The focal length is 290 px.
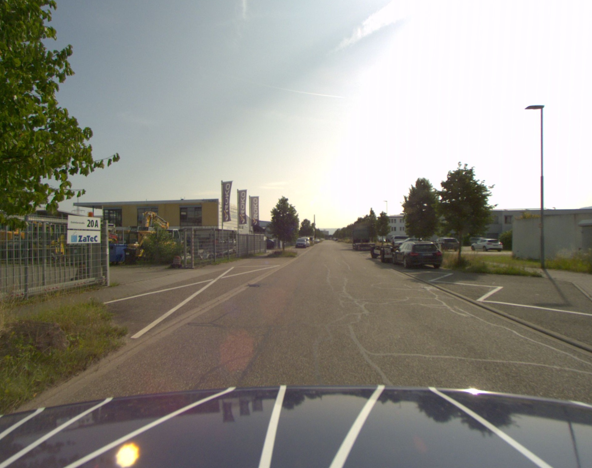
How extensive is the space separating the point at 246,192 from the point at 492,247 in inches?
1155

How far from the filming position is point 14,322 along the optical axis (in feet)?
12.5

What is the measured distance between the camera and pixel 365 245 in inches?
1529

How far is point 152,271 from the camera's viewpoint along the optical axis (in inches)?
570

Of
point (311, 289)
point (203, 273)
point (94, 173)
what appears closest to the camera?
point (94, 173)

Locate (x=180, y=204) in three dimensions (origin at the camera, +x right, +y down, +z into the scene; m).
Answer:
(-18.66, -4.71, 45.82)

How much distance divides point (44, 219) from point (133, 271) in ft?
44.3

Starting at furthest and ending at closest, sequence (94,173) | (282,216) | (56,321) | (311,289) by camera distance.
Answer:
(282,216), (311,289), (56,321), (94,173)

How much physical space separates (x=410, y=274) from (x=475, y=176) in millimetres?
6379

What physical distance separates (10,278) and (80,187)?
16.3ft

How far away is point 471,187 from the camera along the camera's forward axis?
49.2 ft

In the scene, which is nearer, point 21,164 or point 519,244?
point 21,164

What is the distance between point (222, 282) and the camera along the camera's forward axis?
11308mm

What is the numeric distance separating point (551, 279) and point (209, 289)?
13649mm

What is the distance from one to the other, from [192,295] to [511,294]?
9.90m

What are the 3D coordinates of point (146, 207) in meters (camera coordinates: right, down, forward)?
(-24.41, -4.25, 46.37)

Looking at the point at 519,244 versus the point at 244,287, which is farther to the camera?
the point at 519,244

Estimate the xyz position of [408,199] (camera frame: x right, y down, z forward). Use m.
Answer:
(8.86, -2.69, 23.57)

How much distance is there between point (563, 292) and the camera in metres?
9.25

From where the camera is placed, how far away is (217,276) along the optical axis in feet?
42.9

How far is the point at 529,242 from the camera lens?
22.3m

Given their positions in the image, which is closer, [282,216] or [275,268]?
[275,268]

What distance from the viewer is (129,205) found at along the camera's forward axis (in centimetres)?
4673
